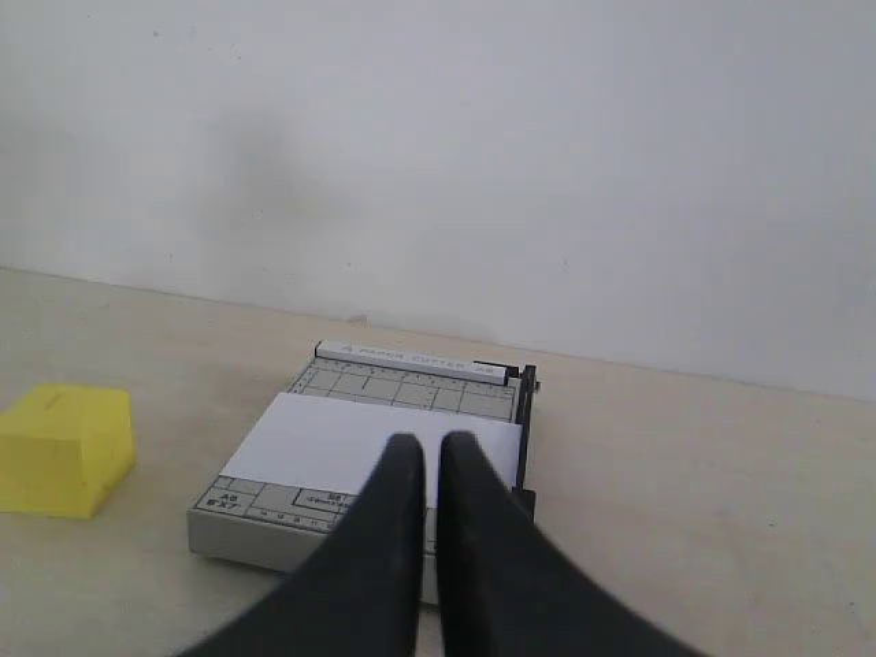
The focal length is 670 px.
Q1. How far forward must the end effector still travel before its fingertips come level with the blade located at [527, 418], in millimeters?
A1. About 325 millimeters along the axis.

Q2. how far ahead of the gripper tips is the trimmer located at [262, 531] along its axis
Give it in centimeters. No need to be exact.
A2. That'd be 21 centimeters.

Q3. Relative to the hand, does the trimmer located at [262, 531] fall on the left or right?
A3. Left, judging by the image.

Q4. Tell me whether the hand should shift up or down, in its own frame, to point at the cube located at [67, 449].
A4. To aim directly at the cube located at [67, 449], the end effector must shift, in its own frame, down.

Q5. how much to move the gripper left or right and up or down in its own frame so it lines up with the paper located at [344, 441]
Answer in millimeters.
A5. Move the gripper 58 millimeters to the left and 180 millimeters down.

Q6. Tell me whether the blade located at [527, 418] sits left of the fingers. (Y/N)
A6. N

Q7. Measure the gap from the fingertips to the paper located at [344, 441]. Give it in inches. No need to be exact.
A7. 14 inches away.

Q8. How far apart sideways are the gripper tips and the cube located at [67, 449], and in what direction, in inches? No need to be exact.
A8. That's 9 inches to the left.

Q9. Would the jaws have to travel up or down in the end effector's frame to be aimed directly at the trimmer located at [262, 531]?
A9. The gripper should go down.

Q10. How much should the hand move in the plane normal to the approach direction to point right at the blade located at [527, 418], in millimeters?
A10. The sideways and vertical offset from the gripper's axis to the blade located at [527, 418] is 71 millimeters to the right and 178 millimeters down.

